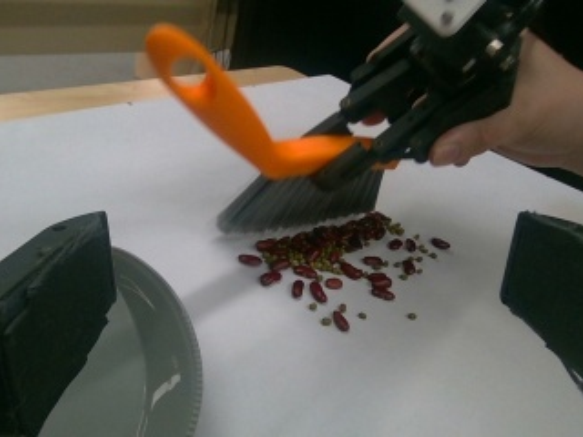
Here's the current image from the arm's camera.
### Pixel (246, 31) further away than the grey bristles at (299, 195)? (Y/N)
Y

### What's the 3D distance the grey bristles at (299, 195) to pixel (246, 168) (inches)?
4.8 in

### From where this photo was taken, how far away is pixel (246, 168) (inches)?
14.8 in

